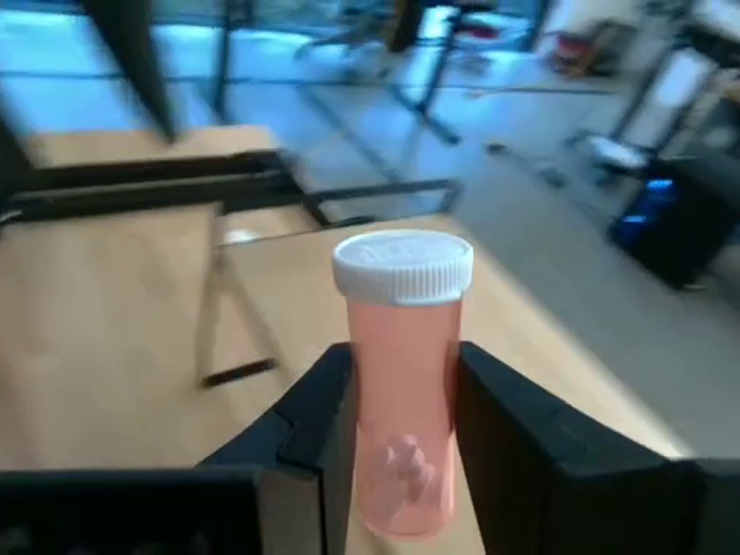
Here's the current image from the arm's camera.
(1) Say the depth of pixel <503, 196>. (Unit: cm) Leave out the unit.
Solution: 267.8
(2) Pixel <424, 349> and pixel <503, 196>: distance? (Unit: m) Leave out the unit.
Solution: 2.714
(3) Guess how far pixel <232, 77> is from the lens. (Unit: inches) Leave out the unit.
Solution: 113.0
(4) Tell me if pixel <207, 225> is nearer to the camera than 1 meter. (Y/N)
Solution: Y
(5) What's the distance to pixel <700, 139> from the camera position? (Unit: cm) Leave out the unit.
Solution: 256.1
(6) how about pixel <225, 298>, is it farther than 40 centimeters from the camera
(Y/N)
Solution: Y
